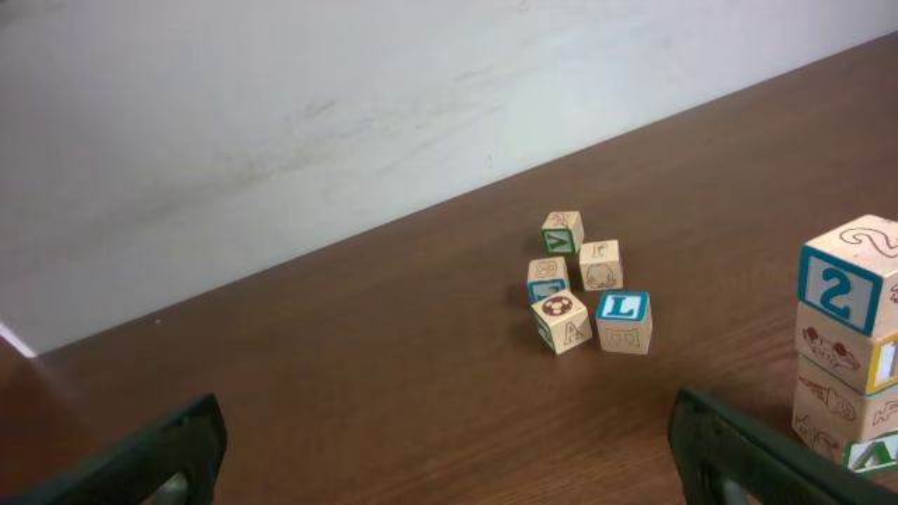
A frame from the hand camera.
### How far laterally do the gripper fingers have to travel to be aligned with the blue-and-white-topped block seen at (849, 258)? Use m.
Probably 0.145 m to the right.

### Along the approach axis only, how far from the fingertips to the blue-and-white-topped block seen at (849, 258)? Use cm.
7.6 cm forward.

